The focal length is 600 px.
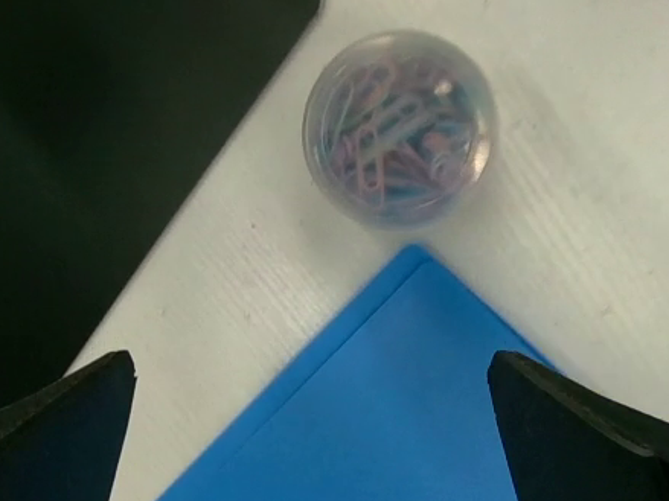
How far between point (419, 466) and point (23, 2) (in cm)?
25.3

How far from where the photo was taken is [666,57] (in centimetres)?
21.5

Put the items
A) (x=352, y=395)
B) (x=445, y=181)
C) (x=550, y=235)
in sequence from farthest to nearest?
1. (x=352, y=395)
2. (x=550, y=235)
3. (x=445, y=181)

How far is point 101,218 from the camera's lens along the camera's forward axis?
0.26 metres

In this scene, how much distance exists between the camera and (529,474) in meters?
0.12

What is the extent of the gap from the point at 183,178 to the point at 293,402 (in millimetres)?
106

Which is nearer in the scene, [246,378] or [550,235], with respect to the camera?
[550,235]

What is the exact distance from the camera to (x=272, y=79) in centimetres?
23.4

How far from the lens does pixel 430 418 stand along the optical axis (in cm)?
24.9

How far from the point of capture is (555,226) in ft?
0.76

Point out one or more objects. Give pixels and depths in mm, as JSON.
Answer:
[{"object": "blue folder", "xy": [418, 361], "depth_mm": 245}]

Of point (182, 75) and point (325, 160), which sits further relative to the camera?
point (182, 75)

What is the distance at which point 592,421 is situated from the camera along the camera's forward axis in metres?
0.10

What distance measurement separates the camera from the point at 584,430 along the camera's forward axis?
9.8cm

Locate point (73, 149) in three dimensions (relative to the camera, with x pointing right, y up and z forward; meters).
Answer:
(-0.110, 0.042, 0.250)

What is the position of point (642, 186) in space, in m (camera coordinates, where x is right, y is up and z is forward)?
(0.114, 0.024, 0.225)

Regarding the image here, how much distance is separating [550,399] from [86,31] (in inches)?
8.74

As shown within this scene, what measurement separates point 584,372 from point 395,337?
0.08 m
